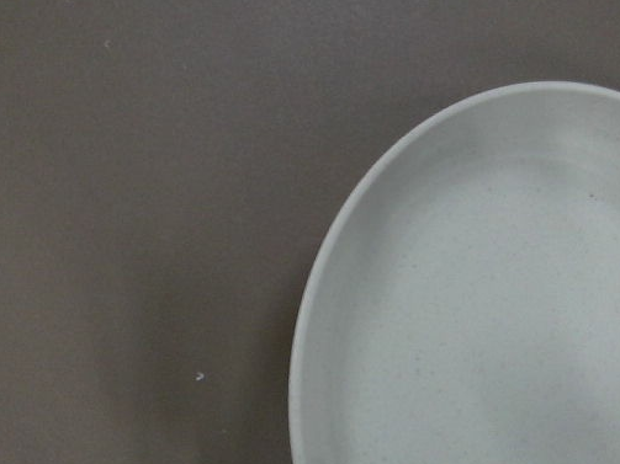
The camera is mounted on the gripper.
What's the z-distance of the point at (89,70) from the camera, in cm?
Measured from the camera, the point at (89,70) is 17.4 cm away.
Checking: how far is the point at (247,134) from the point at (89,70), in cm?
Measured in 3D, the distance from the point at (247,134) to the point at (89,70) is 5.1 cm.
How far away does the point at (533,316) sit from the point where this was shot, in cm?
The photo places the point at (533,316) at a depth of 20.4 cm.
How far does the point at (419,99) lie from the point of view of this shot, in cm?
The camera sees the point at (419,99) at a depth of 20.8 cm.
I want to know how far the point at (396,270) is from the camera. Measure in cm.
The point at (396,270) sits 18.8 cm from the camera.
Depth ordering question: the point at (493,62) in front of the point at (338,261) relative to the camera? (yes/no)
no
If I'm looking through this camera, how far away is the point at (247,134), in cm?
The distance from the camera to the point at (247,134) is 18.6 cm.
